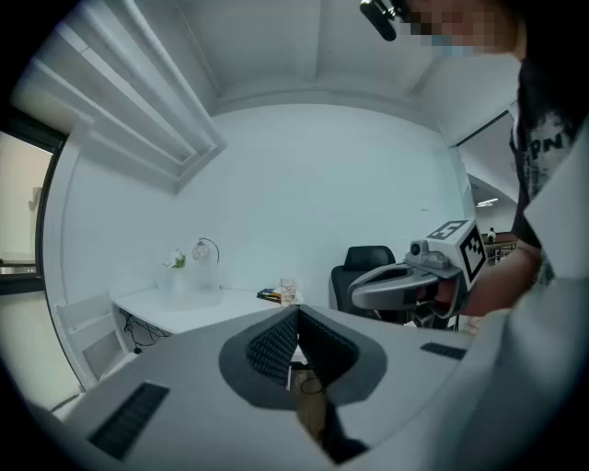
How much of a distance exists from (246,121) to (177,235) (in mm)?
1261

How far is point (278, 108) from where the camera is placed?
1.090m

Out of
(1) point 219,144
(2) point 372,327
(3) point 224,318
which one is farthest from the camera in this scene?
(1) point 219,144

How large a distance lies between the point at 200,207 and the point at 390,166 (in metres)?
1.698

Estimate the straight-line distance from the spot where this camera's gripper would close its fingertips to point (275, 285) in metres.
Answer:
0.943

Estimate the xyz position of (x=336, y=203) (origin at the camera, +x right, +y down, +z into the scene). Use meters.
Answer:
(0.307, -0.241, 1.006)

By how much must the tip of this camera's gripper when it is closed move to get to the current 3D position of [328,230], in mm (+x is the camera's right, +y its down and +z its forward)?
(230, -92, 886)

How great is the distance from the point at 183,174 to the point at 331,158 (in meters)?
1.397

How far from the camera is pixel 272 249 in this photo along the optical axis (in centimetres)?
100.2

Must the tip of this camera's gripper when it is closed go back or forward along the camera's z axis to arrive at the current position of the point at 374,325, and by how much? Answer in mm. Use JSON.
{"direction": "back", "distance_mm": 44}

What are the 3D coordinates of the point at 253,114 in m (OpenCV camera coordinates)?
(-0.418, -1.214, 1.095)

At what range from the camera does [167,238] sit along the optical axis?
99.6cm

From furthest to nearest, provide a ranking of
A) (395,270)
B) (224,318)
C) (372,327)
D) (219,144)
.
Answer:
1. (219,144)
2. (224,318)
3. (395,270)
4. (372,327)

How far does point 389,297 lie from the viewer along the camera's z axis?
135 millimetres

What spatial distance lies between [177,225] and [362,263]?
1.583m

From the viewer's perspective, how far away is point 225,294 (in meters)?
0.882

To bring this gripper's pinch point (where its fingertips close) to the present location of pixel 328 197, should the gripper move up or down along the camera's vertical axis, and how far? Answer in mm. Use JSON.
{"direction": "up", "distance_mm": 344}

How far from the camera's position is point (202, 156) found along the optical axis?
108.3 cm

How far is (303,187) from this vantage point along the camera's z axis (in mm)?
1023

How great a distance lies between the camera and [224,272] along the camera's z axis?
1005 millimetres

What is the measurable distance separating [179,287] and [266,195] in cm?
87.2

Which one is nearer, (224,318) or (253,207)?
(224,318)

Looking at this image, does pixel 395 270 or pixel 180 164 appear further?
pixel 180 164

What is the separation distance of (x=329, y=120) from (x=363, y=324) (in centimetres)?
153.6

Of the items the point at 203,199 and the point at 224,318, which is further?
the point at 203,199

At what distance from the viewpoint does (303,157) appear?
3.413ft

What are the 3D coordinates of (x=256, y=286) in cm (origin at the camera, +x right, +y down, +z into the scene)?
(-29.4, 38.3, 99.0)
